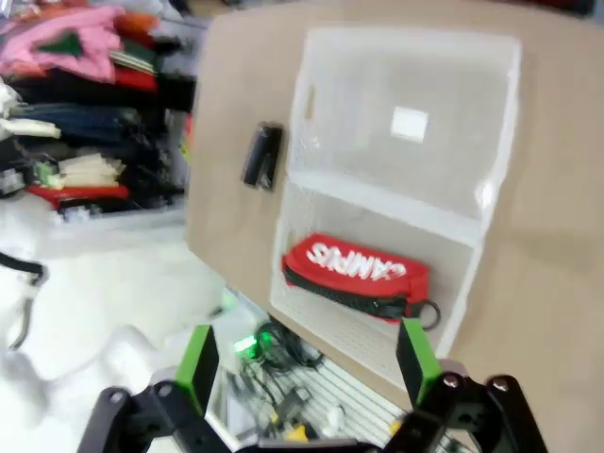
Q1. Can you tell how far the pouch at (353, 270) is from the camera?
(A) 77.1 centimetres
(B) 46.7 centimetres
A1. (B)

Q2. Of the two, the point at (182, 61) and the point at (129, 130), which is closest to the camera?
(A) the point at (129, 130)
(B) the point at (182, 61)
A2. (A)

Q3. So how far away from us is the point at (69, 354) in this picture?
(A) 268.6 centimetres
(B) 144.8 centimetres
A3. (B)

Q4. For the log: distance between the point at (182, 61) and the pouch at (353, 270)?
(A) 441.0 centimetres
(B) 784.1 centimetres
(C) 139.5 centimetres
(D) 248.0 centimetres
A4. (D)

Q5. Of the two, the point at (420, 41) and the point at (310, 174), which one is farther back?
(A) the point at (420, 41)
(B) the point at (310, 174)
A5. (B)

